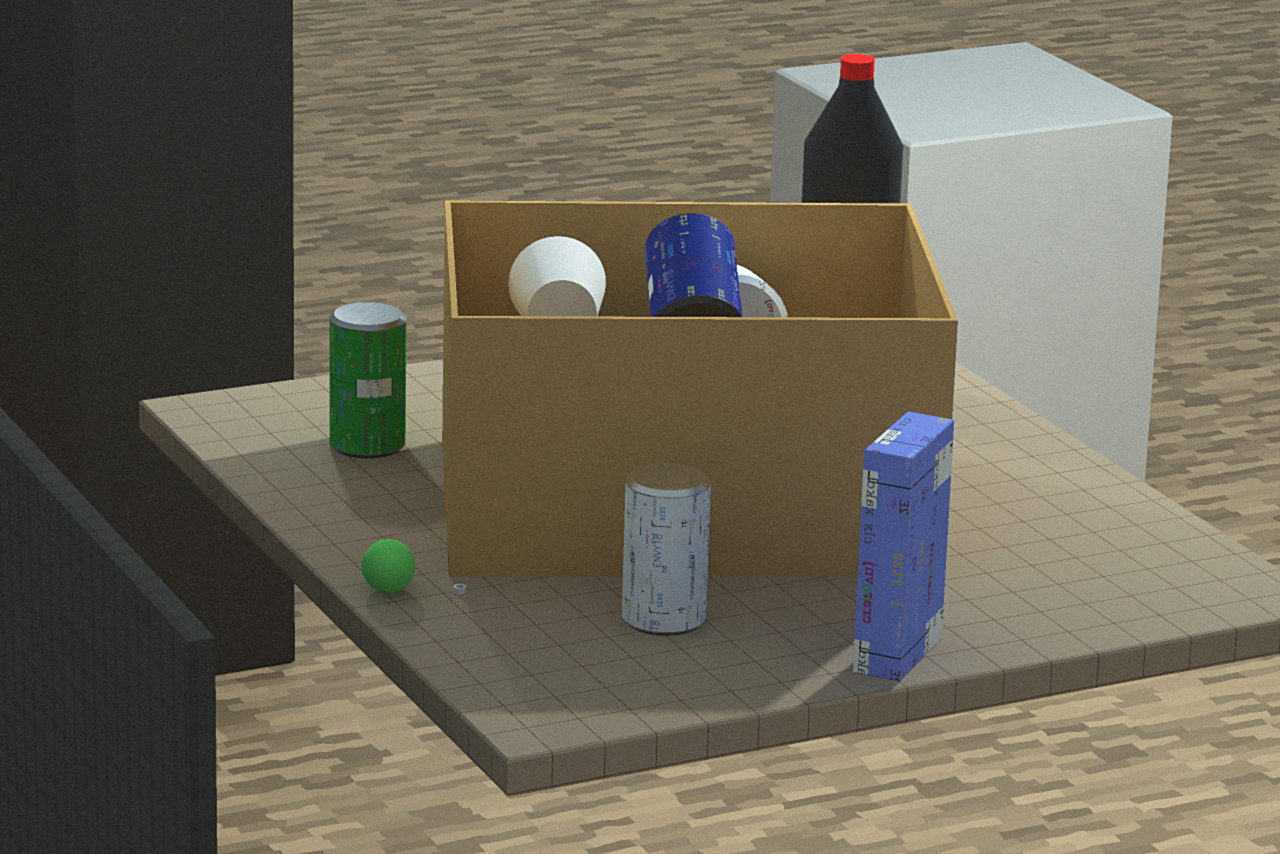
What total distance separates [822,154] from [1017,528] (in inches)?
15.90

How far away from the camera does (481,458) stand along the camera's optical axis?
10.864ft

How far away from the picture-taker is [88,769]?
3.125 meters

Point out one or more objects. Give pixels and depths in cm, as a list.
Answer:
- cup [557, 279]: 341.9 cm

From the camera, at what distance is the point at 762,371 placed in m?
3.300

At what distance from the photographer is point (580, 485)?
3.325 meters

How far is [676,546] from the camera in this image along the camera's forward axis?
10.553 ft

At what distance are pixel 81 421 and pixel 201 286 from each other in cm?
20.8

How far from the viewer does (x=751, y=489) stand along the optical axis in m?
3.335

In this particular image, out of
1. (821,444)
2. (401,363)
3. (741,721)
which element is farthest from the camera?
(401,363)

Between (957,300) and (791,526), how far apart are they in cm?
198.7

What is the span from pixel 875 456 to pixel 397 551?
412 millimetres

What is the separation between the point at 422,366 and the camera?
380.1 cm

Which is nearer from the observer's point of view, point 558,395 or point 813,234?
point 558,395

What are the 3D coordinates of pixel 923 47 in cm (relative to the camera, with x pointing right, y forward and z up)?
(52.4, 769.6, 70.1)

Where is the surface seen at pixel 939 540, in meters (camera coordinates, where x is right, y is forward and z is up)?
(0.231, 3.208, -0.087)

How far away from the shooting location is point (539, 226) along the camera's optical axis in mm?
3556

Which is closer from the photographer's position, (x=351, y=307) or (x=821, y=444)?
(x=821, y=444)
